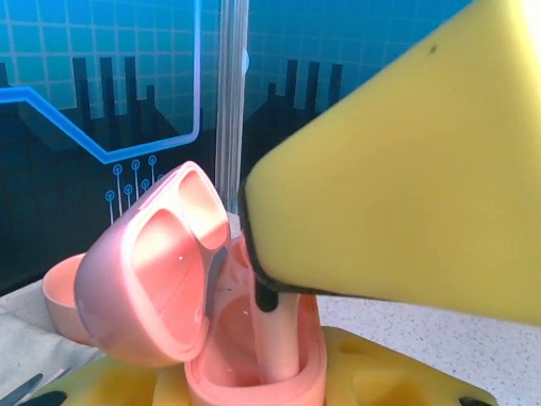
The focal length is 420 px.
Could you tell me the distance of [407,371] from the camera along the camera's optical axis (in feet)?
0.222

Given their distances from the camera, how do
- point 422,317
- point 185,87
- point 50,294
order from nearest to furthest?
1. point 50,294
2. point 422,317
3. point 185,87

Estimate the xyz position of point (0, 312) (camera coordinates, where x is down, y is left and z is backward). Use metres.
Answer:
(0.122, 0.301, -0.449)

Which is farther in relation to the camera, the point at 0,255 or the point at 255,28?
the point at 255,28

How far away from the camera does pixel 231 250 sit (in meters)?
0.095

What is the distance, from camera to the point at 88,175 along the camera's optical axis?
0.608 m

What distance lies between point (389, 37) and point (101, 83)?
440 mm

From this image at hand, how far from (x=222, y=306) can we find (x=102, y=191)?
0.617 meters

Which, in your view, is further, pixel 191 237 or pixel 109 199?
pixel 109 199

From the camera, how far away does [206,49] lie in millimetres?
748

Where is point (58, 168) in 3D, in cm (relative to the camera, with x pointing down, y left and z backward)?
(-4.7, 29.5, -56.2)

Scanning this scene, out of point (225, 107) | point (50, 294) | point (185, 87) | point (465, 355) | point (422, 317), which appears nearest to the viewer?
point (50, 294)

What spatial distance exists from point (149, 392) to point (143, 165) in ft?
2.179

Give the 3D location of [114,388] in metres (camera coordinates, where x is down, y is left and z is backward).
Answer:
(0.030, 0.025, -0.066)

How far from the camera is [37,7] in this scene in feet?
1.599

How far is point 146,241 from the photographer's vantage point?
0.066m

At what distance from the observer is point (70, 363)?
1.311 ft

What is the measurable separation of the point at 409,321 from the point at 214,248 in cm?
51.8

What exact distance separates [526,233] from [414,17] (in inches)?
26.45

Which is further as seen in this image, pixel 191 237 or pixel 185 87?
pixel 185 87

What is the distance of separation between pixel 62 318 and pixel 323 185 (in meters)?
0.442

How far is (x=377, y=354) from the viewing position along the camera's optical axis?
0.073m

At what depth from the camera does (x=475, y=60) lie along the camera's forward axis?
3.8 cm
